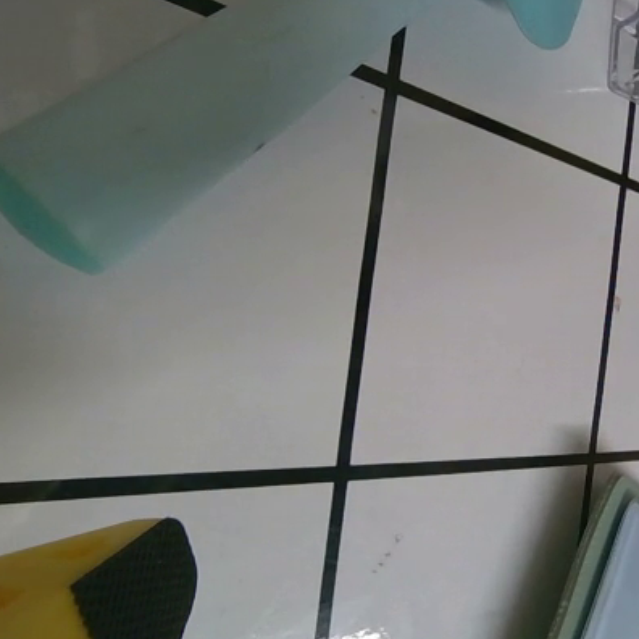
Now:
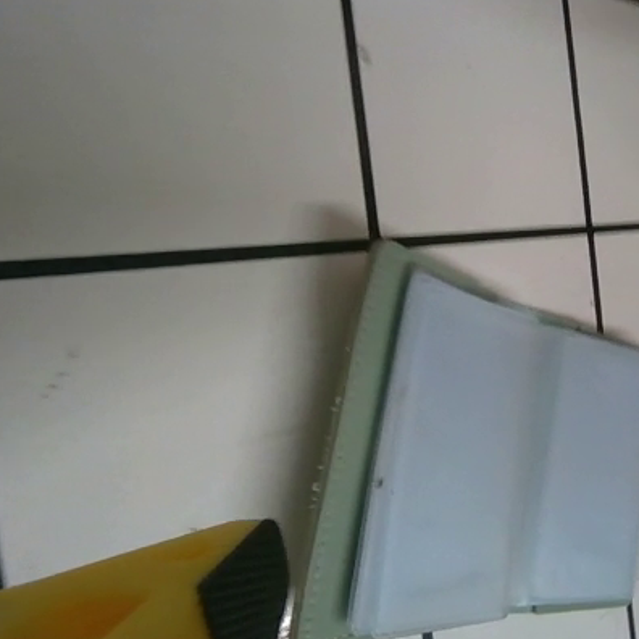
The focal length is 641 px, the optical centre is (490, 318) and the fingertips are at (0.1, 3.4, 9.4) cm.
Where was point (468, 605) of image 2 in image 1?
out of view
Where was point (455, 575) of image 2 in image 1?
out of view
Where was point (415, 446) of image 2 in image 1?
out of view
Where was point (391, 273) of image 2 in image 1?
[616, 501]
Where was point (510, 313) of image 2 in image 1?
out of view
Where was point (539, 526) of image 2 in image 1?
out of view
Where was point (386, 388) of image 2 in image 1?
[590, 593]
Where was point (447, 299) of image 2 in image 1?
out of view
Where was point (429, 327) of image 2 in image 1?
[627, 545]
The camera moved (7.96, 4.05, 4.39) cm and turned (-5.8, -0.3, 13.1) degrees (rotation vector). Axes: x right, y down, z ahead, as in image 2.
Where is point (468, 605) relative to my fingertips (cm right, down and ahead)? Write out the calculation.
Same point in image 1: out of view, so can't triangulate
Depth by eye ≈ 18.3 cm
Right of the camera = (x - centre x) × depth / focal length = (468 - 490) × 18.3 / 641 = -0.6 cm
Down from the camera = (y - centre y) × depth / focal length = (605 - 318) × 18.3 / 641 = 8.2 cm
Offset = (right, down, depth) - fingertips = (-0.6, 8.2, 18.3) - (0.1, 3.4, 9.4) = (-0.7, 4.8, 8.9) cm
Would the fingertips close on that exact spot? no
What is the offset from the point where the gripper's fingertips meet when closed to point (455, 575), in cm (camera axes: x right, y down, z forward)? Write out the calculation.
Same point in image 1: out of view, so can't triangulate
Depth by eye ≈ 18.3 cm
Right of the camera = (x - centre x) × depth / focal length = (455 - 490) × 18.3 / 641 = -1.0 cm
Down from the camera = (y - centre y) × depth / focal length = (575 - 318) × 18.3 / 641 = 7.3 cm
Offset = (right, down, depth) - fingertips = (-1.0, 7.3, 18.3) - (0.1, 3.4, 9.4) = (-1.1, 3.9, 8.9) cm
Would the fingertips close on that exact spot? no
